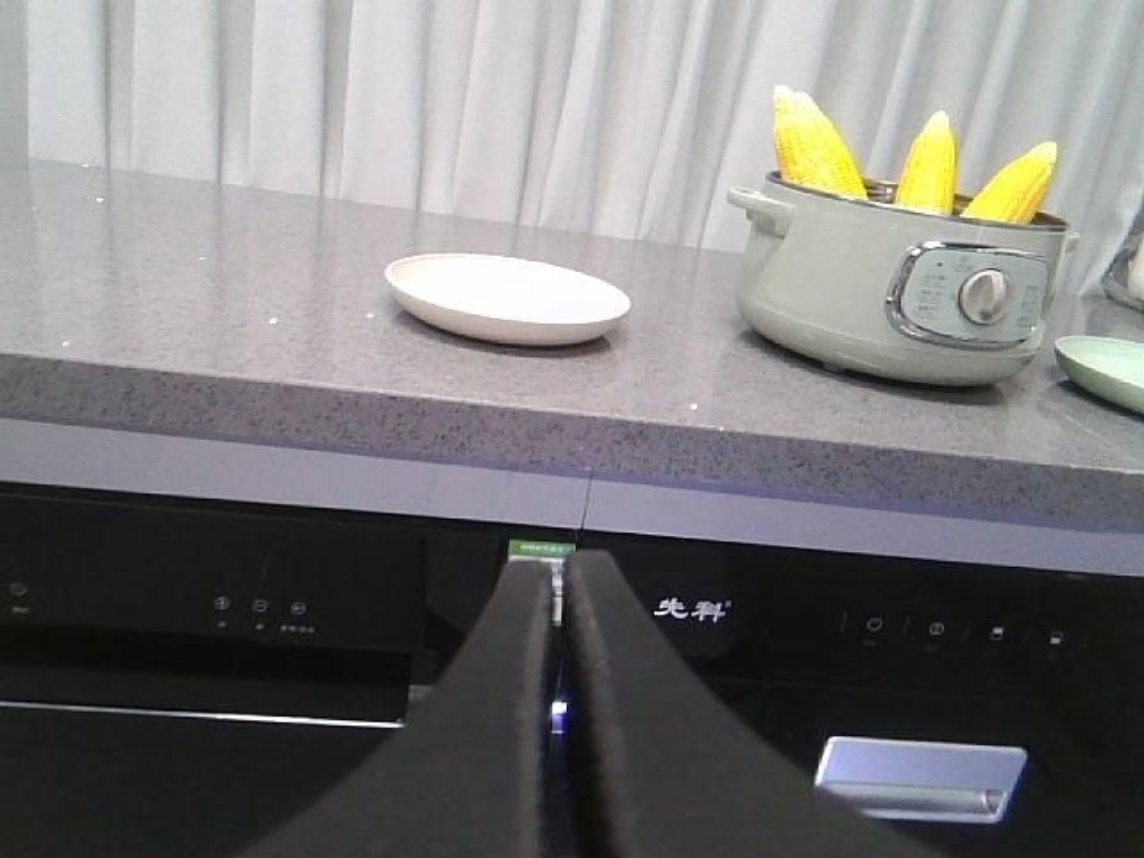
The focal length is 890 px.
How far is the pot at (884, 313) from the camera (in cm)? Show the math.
Actual size ~ 12.3 cm
Opposite edges: (873, 373), (904, 208)
Size in pixels = sqrt((904 - 873)**2 + (373 - 208)**2) = 168 px
Depth = focal length * actual size / size in pixels = 890 * 12.3 / 168 = 65.2 cm
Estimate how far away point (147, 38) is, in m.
1.051
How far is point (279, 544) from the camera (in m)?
0.582
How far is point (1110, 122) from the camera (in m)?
1.159
